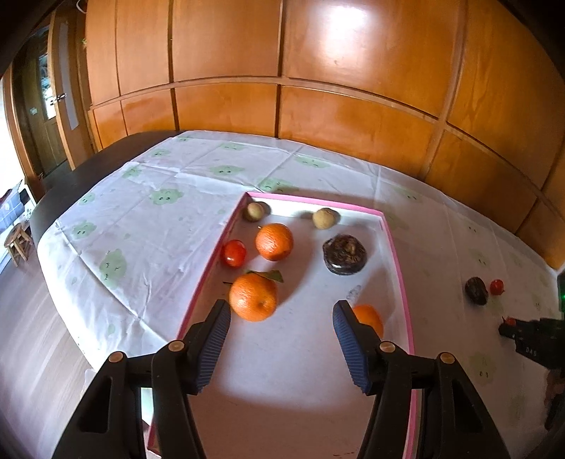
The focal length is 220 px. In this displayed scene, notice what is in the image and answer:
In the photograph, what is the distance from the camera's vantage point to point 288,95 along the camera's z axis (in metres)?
0.43

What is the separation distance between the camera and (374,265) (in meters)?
0.24

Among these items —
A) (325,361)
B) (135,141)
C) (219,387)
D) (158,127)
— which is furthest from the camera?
(158,127)

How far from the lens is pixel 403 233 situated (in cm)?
28.4

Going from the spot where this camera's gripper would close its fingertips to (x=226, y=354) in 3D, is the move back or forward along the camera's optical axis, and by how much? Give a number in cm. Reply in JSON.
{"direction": "forward", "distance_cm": 3.1}

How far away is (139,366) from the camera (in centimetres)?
6.2

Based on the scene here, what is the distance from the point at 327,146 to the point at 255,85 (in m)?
0.24

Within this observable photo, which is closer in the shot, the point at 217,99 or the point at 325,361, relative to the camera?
the point at 325,361

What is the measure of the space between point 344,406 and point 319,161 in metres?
0.41

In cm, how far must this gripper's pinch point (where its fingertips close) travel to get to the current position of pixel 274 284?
4.6

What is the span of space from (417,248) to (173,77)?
787mm

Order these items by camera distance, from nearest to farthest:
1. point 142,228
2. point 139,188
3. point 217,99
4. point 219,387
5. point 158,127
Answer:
point 219,387, point 142,228, point 139,188, point 217,99, point 158,127

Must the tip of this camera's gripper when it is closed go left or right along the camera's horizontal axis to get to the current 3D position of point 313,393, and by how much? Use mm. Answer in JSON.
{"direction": "right", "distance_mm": 26}

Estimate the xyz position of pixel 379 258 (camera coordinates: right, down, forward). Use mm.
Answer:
(120, 16, 244)

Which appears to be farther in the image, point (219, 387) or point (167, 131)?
point (167, 131)

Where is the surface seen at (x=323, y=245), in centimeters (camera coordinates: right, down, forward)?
(4.7, 0.0, 23.7)

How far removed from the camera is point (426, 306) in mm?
203

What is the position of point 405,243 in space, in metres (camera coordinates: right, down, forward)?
(0.176, -0.003, 0.270)

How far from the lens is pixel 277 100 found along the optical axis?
0.45 meters

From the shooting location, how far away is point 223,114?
0.52 m

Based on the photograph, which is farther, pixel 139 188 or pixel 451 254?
pixel 139 188

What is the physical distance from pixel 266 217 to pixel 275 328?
151mm

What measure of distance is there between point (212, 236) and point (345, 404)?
23.1 cm

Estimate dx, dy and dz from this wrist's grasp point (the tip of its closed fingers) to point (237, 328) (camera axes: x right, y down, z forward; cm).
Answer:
(-3.8, 3.8, 4.9)

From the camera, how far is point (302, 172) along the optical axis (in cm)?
37.4

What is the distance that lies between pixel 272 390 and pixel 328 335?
0.229ft

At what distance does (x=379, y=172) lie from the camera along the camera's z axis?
41.2 cm
